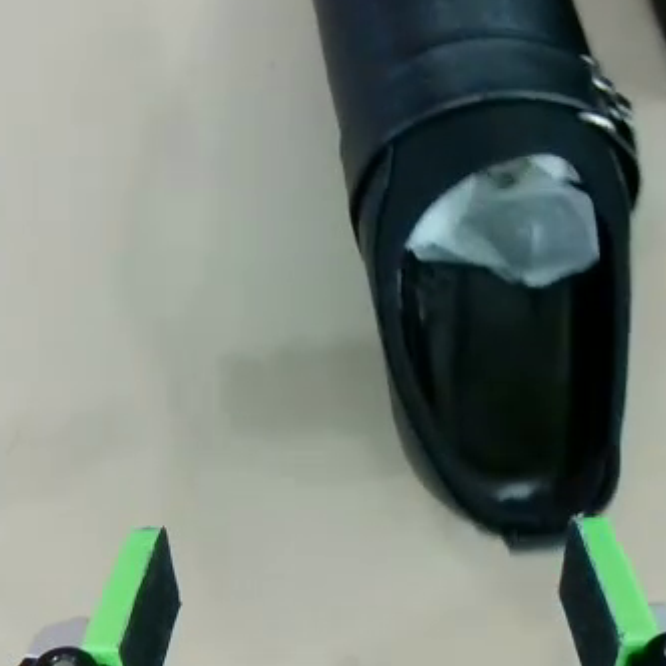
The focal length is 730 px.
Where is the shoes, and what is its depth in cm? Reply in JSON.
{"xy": [450, 17], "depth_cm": 17.7}
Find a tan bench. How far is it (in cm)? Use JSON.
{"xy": [21, 237], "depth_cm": 25.7}
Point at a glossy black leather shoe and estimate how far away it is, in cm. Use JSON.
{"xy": [490, 237], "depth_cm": 17.7}
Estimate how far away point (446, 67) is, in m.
0.17
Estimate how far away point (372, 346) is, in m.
0.27
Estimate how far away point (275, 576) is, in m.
0.29
